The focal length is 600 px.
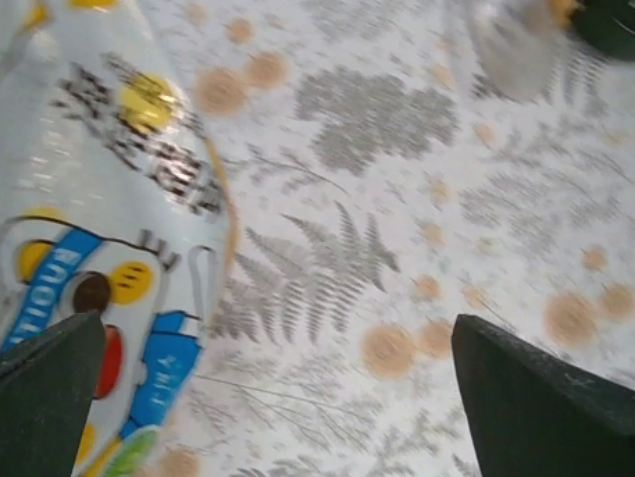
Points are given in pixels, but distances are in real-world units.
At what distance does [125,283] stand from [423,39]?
34.0 cm

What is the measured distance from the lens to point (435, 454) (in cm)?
44.7

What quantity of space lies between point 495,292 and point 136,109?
320 millimetres

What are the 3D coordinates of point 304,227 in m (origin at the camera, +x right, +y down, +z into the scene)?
(-0.010, -0.008, 0.462)

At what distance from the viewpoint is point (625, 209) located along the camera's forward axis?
1.626 ft

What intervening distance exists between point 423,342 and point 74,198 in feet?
0.974

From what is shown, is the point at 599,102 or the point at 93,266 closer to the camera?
the point at 93,266

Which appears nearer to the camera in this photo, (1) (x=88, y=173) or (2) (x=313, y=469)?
(1) (x=88, y=173)

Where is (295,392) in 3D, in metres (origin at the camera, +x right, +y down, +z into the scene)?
(-0.017, 0.115, 0.442)

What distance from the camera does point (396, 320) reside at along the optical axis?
0.459m

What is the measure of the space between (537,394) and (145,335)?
0.223 meters

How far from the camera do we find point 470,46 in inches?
19.77

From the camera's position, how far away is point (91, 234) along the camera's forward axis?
0.832 feet

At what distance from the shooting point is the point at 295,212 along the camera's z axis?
463mm

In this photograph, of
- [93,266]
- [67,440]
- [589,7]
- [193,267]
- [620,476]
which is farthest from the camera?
[589,7]

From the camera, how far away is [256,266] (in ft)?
1.485

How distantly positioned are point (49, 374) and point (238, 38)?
1.356 feet

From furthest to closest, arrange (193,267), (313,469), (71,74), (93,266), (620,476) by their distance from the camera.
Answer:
(313,469), (193,267), (93,266), (71,74), (620,476)

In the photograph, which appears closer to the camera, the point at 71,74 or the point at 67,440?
the point at 67,440

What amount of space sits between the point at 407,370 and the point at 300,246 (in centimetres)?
12.4

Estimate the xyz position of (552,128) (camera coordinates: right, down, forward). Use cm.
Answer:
(19.1, -8.9, 49.9)

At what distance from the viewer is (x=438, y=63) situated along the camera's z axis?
1.629 ft

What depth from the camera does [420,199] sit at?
476 mm
